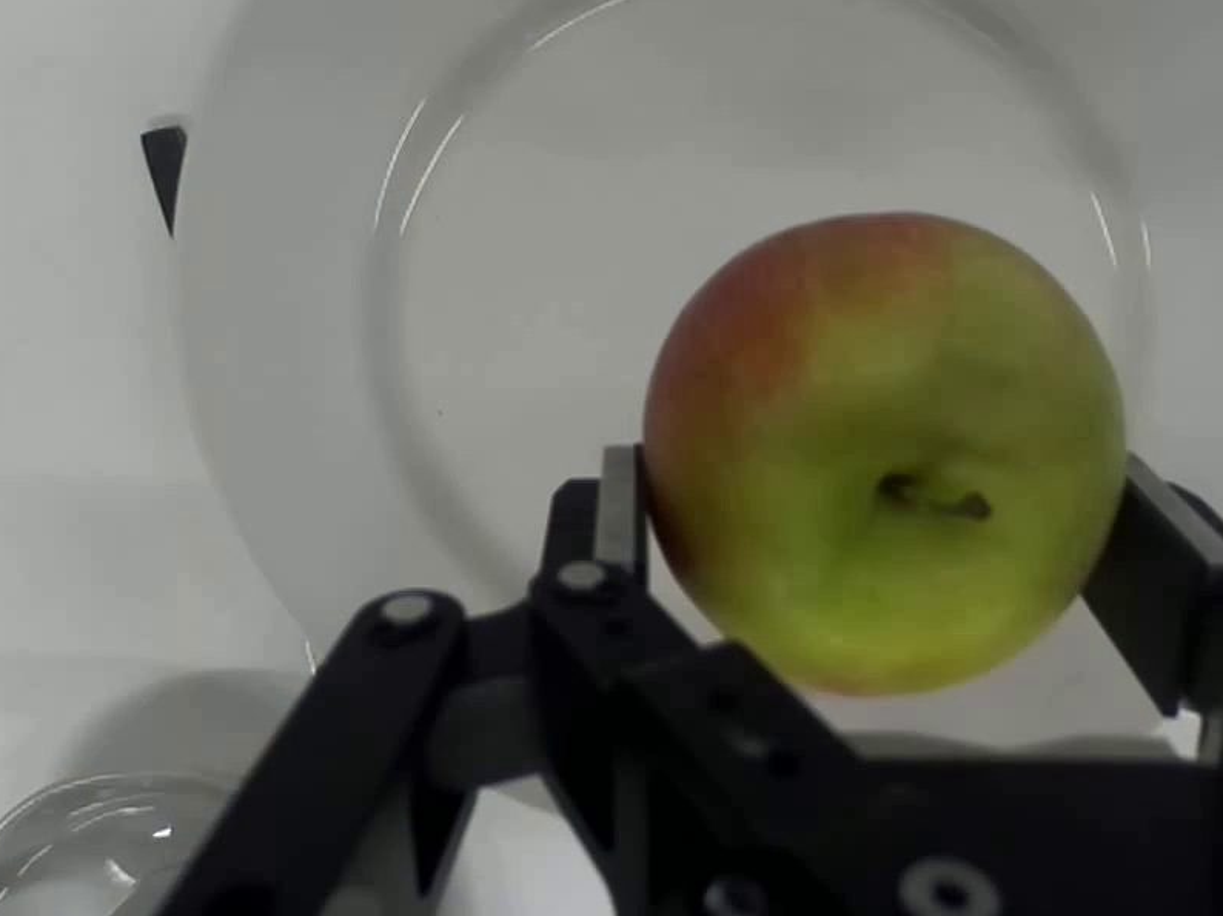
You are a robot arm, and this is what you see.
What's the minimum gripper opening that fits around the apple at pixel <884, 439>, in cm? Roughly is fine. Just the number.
6

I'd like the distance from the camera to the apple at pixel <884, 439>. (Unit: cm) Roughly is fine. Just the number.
13

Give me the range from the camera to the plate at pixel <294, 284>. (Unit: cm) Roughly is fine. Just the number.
25

